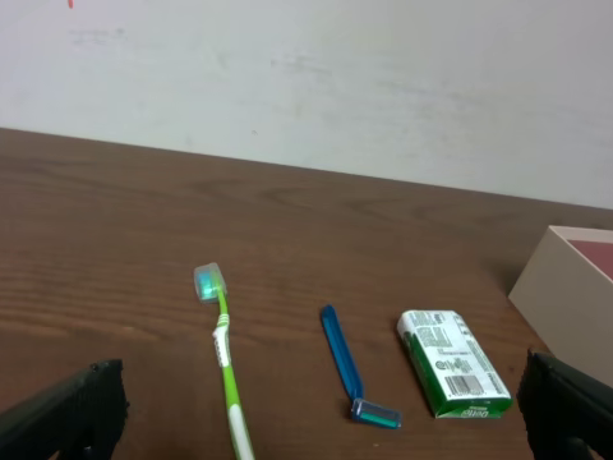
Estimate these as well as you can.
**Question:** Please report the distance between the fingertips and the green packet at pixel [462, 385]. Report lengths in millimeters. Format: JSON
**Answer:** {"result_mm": 232}

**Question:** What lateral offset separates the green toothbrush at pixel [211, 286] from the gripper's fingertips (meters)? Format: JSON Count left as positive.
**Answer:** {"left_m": 0.086}

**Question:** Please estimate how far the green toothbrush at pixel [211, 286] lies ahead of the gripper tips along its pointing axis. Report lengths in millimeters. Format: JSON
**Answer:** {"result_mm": 219}

